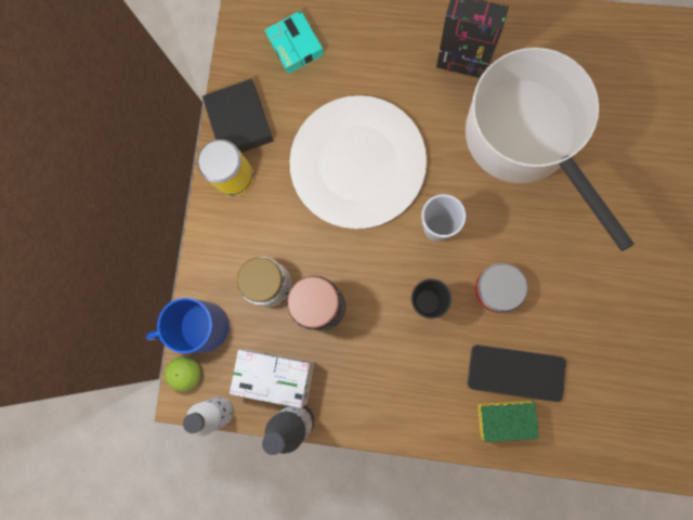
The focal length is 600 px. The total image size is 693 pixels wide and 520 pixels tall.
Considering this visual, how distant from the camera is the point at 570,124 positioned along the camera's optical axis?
1078mm

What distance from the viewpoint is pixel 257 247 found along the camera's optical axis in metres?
1.090

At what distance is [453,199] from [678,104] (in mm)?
468

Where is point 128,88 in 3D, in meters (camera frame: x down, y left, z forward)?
(-0.402, 0.512, 1.413)

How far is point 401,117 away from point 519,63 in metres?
0.220

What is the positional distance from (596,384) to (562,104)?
494 millimetres

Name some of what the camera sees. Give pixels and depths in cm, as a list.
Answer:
- bottle (208, 416): 93.4 cm
- box (295, 41): 110.7 cm
- jar (263, 282): 98.4 cm

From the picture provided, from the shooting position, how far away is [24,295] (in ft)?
3.621

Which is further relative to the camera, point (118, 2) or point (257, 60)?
point (118, 2)

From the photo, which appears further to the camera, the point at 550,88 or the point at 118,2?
the point at 118,2

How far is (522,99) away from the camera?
1.090 metres

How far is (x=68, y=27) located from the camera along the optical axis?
114.7 cm

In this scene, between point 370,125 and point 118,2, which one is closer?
point 370,125

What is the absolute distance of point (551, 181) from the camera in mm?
1071

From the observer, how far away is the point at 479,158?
1.057 meters

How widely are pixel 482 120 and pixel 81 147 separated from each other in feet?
2.642

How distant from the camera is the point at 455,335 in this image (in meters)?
1.047

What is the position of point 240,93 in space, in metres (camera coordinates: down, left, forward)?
(-0.301, 0.191, 1.093)
